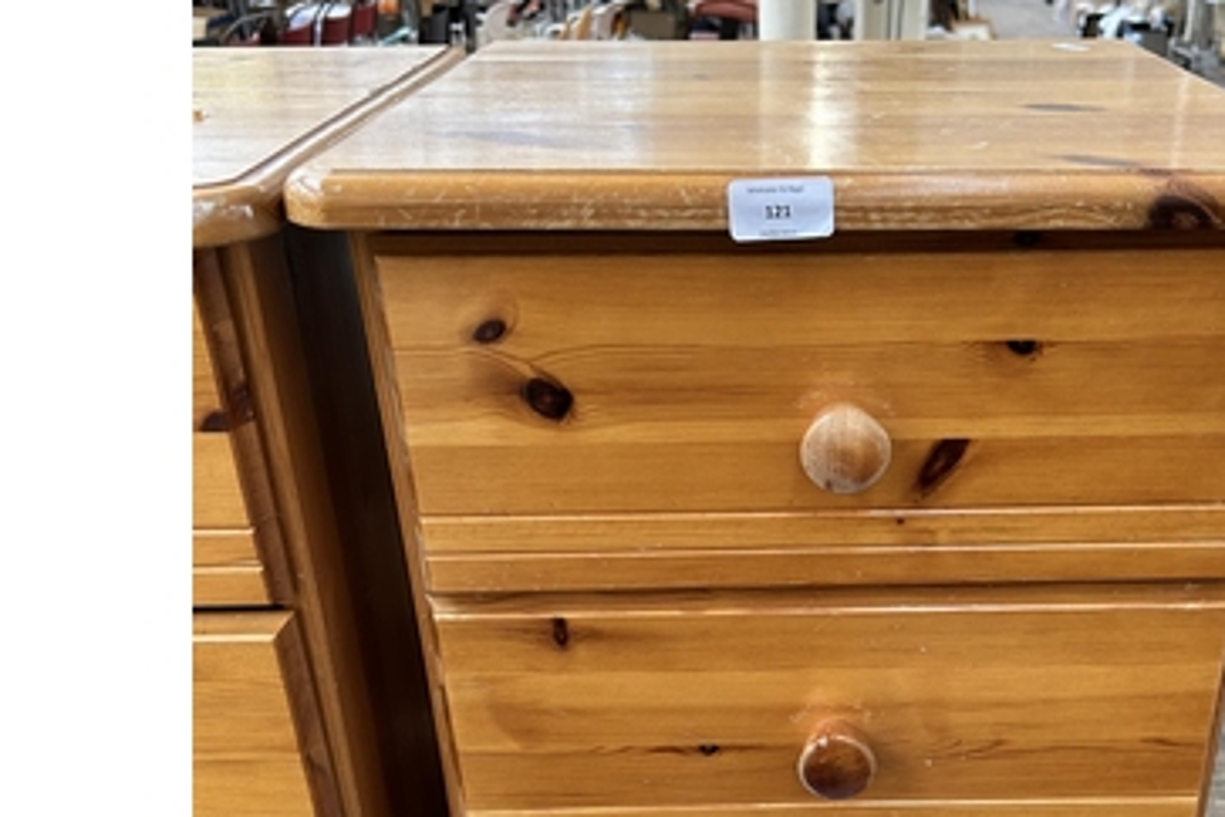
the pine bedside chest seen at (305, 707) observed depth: 821 millimeters
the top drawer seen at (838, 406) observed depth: 750 millimeters
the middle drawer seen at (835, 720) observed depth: 827 millimeters
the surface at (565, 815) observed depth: 857 millimeters
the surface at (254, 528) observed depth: 773 millimeters
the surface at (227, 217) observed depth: 703 millimeters
